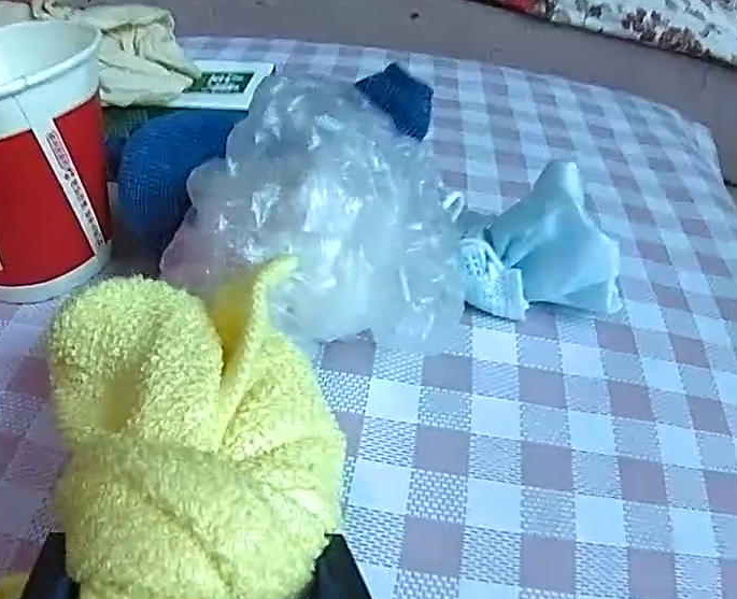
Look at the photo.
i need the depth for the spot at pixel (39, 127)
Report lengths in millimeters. 161 mm
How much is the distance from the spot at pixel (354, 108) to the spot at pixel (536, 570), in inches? 4.7 in
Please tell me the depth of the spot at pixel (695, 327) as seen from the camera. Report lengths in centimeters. 22.1 cm
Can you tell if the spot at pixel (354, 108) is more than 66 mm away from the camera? yes
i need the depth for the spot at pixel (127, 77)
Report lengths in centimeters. 22.3 cm
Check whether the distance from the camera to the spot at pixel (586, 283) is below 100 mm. no
